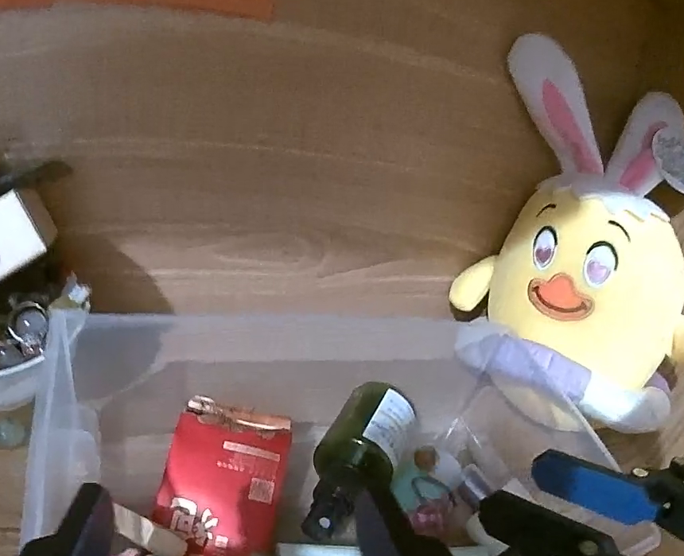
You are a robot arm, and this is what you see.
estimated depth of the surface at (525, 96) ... 13.0 in
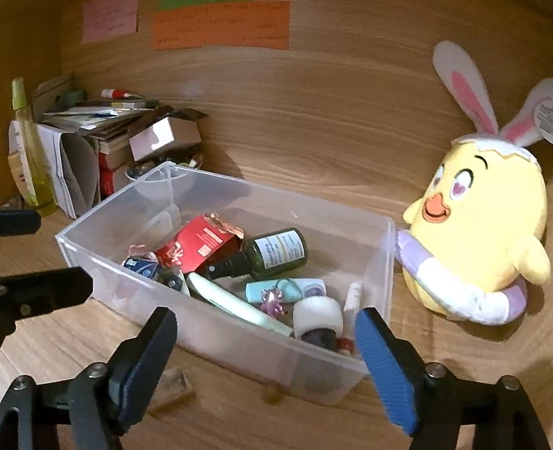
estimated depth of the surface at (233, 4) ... 11.0 in
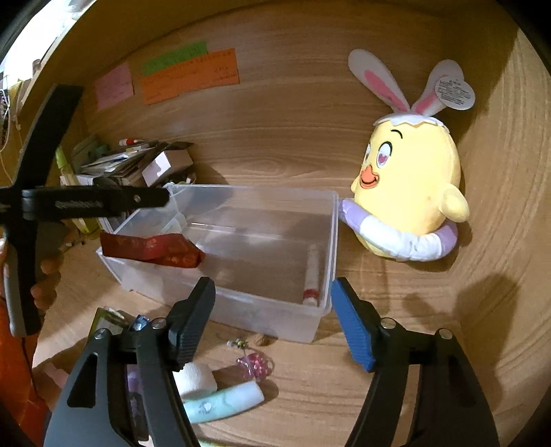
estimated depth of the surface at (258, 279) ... 9.8 in
